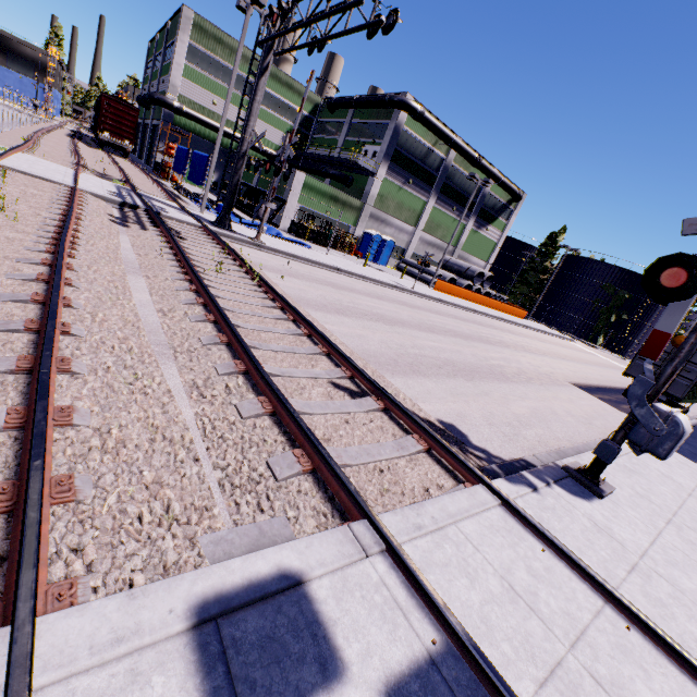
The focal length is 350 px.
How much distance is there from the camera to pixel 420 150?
3562 cm

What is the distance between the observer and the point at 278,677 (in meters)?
1.96

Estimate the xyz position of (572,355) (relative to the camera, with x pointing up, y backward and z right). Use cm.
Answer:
(-58, -2831, 1818)

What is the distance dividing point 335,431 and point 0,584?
3.32 meters

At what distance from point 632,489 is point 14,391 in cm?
924

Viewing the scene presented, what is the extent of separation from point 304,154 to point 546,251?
156ft

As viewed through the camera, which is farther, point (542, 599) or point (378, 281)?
point (378, 281)

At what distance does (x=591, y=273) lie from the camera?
56281mm

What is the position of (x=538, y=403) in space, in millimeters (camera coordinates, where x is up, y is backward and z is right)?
(-1671, -10586, 5773)

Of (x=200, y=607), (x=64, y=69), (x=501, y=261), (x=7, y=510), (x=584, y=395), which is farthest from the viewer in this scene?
(x=64, y=69)

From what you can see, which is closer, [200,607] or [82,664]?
[82,664]

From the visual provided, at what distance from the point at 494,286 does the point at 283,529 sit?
76.0 m

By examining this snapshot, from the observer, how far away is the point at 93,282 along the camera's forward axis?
619 cm

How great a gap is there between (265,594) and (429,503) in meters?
2.08

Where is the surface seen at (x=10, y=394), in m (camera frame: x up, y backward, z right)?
(-0.43, -3.23, -3.13)

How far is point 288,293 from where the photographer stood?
1127 centimetres

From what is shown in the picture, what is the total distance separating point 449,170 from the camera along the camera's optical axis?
38.8 m

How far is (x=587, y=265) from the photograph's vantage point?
57.0 m

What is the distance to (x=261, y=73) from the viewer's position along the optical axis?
15.1 metres

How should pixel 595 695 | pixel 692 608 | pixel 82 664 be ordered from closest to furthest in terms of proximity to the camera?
pixel 82 664, pixel 595 695, pixel 692 608

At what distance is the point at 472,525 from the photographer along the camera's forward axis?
379cm

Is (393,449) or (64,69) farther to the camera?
(64,69)

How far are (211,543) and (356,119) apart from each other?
43472 millimetres
